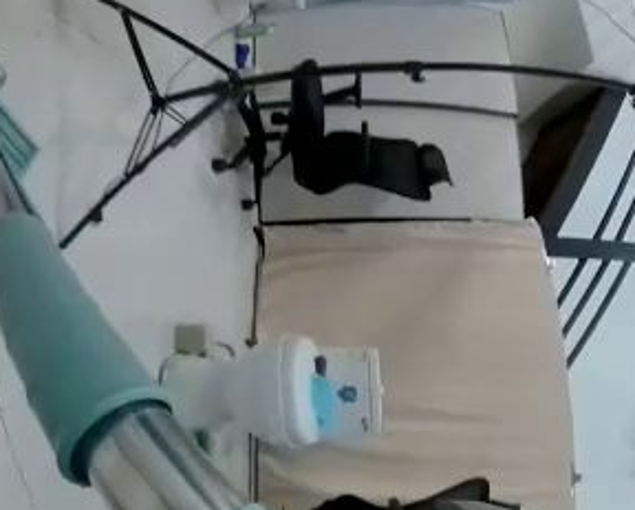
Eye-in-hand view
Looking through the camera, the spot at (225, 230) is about 5.4 feet away.
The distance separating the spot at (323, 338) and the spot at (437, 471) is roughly 3.2 feet.
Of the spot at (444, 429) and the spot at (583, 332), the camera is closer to the spot at (444, 429).
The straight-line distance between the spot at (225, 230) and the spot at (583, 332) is 9.0 feet.
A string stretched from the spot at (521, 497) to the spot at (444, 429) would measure 2.1 feet.
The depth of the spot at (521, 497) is 4.4 feet.
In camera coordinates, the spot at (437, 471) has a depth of 4.8 feet.
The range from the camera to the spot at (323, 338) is 6.0 feet.
